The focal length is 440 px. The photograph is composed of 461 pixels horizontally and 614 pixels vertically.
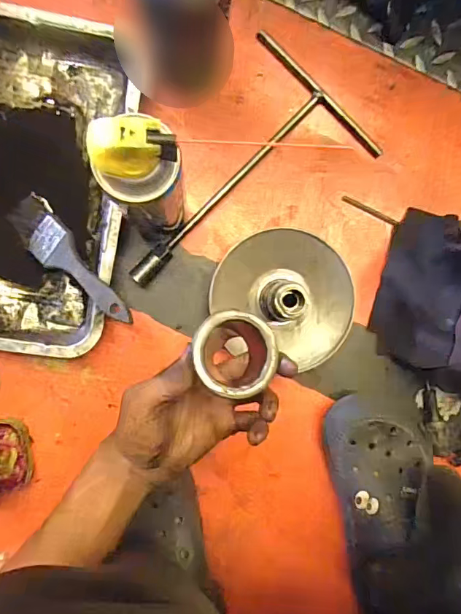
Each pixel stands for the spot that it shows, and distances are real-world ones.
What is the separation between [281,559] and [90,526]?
290 mm

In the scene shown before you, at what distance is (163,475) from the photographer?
338 mm

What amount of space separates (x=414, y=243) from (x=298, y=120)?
0.194 metres

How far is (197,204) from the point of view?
1.672 ft

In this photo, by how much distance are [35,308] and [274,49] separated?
0.397 m

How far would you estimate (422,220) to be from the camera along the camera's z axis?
1.643 ft

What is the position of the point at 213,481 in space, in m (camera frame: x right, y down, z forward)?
(-0.020, 0.208, 0.524)

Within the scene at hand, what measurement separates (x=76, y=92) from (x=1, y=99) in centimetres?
8.3

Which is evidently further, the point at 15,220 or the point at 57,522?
the point at 15,220

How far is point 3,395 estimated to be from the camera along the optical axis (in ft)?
1.654

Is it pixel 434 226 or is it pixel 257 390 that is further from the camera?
pixel 434 226

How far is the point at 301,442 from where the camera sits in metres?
0.525

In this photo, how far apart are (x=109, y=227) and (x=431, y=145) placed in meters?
0.381

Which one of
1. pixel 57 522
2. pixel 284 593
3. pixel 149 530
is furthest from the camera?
pixel 284 593

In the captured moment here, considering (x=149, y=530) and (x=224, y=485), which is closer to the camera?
(x=149, y=530)

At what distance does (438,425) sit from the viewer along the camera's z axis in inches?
20.08

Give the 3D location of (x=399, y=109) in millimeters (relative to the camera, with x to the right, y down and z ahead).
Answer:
(196, -230, 512)

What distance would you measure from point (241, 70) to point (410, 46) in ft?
0.648

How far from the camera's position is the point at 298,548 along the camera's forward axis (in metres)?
0.517

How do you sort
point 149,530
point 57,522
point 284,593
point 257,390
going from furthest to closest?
point 284,593
point 149,530
point 57,522
point 257,390

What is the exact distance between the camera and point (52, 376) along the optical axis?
50.8cm

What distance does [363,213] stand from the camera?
515 millimetres

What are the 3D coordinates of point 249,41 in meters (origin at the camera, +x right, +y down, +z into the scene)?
(0.022, -0.301, 0.499)
